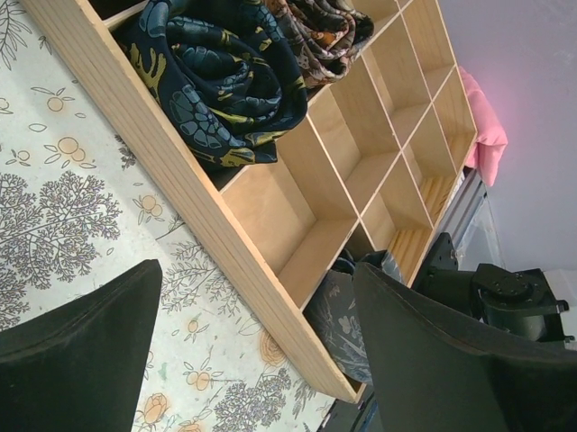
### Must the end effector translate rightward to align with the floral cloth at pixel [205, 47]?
no

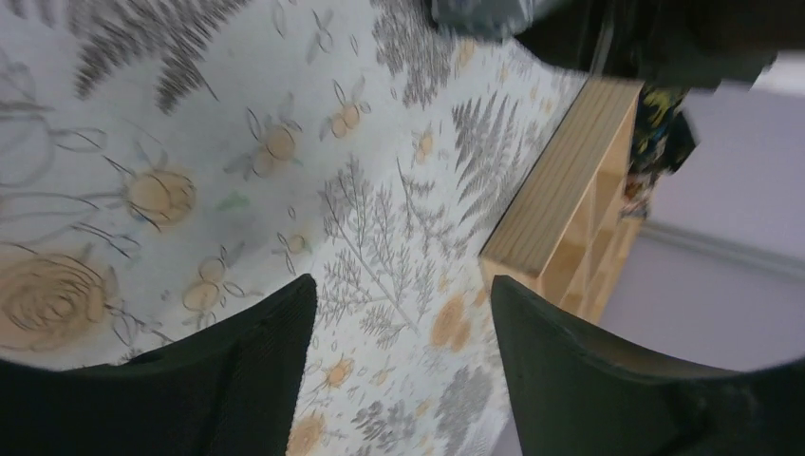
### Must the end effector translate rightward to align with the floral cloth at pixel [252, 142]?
no

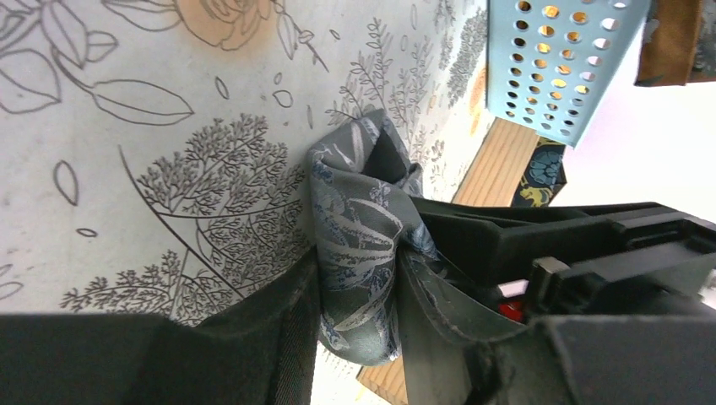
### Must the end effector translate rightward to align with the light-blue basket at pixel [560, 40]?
yes

